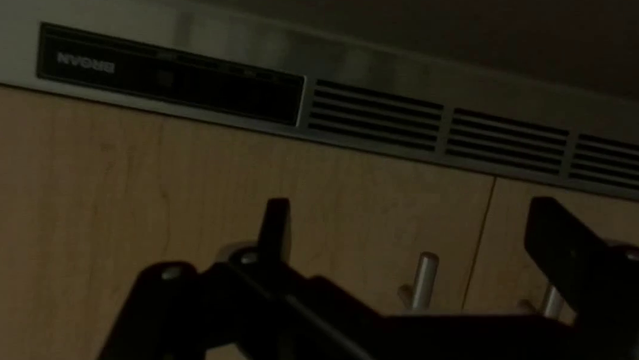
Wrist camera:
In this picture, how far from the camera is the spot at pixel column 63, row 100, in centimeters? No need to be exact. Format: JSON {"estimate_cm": 25}
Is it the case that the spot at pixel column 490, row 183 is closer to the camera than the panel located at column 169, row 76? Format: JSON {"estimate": false}
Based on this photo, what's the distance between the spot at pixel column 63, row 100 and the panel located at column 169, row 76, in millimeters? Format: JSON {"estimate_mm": 59}
